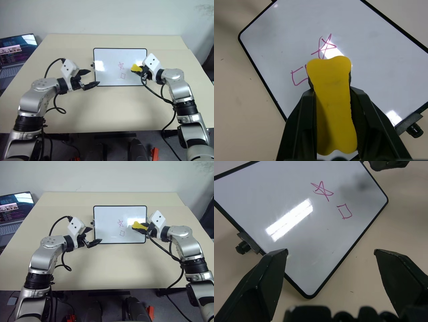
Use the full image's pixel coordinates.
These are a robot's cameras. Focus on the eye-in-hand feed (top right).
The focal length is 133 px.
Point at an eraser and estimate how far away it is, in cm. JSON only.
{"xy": [332, 100], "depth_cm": 8.5}
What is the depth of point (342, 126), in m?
0.080
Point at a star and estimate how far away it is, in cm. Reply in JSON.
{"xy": [324, 47], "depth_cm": 18.8}
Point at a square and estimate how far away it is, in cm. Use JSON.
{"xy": [299, 76], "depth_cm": 18.9}
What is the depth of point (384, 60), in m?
0.163
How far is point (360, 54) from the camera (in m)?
0.172
